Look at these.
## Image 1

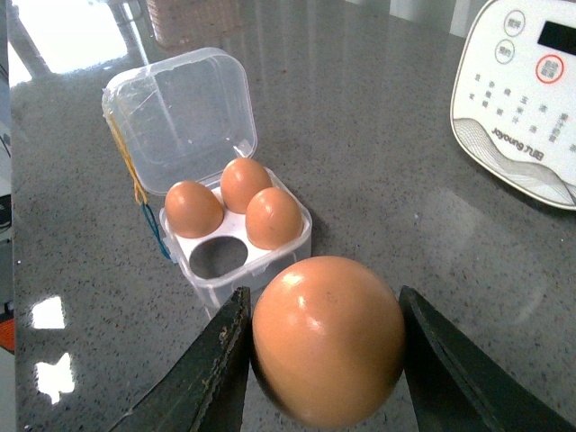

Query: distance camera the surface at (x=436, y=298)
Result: 9.9 inches.
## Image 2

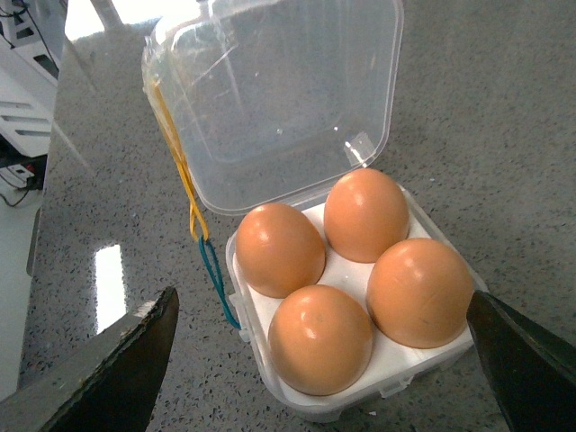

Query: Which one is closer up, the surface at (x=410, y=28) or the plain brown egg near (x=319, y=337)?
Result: The plain brown egg near (x=319, y=337).
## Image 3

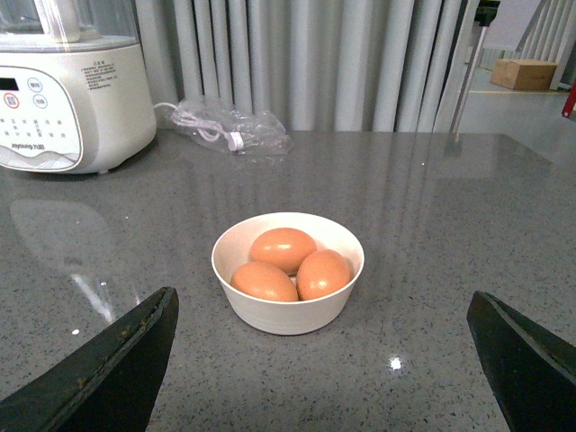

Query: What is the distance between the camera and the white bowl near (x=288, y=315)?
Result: 9.6 inches.
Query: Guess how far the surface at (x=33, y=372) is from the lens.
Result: 9.5 inches.
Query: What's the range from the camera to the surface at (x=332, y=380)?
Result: 9.3 inches.
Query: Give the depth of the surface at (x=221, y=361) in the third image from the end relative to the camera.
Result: 2.8 inches.
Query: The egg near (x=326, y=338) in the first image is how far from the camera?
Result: 3.2 inches.
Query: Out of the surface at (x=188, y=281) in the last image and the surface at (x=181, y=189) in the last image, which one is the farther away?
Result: The surface at (x=181, y=189) in the last image.
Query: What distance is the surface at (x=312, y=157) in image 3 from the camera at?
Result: 23.3 inches.
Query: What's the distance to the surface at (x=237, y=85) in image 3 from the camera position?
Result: 26.6 inches.
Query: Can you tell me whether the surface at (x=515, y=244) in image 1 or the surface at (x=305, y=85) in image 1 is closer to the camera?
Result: The surface at (x=515, y=244) in image 1.
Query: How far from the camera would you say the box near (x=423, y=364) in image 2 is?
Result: 5.6 inches.
